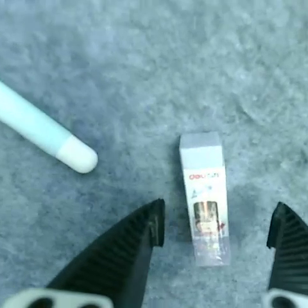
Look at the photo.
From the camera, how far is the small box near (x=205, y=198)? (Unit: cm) 12.0 cm
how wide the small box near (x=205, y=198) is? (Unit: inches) 0.7 in
